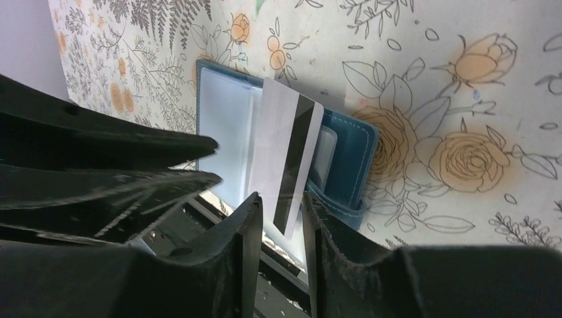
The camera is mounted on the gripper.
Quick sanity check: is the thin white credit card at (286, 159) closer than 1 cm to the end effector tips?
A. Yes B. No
B

